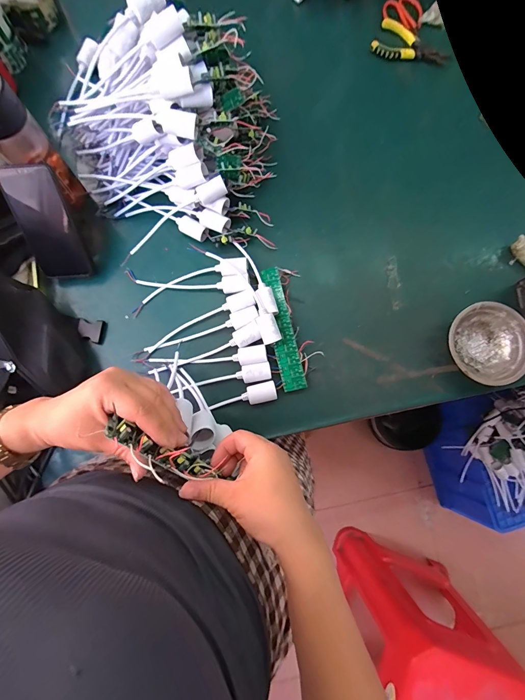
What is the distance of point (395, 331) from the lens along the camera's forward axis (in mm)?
564

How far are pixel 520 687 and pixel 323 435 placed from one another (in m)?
0.742

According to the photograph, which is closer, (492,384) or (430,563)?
(492,384)

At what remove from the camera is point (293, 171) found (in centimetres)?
60.6

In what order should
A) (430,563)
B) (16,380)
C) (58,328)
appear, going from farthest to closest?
1. (430,563)
2. (58,328)
3. (16,380)

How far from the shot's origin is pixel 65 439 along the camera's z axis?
0.296 m

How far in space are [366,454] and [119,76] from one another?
126.7cm

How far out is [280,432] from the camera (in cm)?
51.9

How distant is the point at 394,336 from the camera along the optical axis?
1.846ft

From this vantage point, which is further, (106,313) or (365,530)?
(365,530)

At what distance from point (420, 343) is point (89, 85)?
25.07 inches

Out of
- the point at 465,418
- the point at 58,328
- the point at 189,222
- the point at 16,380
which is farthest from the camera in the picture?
the point at 465,418

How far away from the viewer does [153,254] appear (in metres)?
0.578

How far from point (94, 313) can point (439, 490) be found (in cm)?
123.3

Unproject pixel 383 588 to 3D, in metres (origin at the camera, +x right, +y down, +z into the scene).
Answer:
(0.346, 0.680, 0.959)

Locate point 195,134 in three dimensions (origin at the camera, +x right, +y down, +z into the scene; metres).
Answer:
(-0.091, -0.295, 0.459)

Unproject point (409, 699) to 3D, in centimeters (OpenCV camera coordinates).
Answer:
(31.5, 75.0, 72.1)

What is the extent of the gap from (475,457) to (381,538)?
48.3 centimetres

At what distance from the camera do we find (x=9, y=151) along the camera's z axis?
0.461 metres

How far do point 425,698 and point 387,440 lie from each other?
0.661 metres

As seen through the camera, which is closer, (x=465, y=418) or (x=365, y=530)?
(x=465, y=418)

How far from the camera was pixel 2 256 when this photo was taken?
50.1cm

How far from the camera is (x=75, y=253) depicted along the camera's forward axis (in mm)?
572
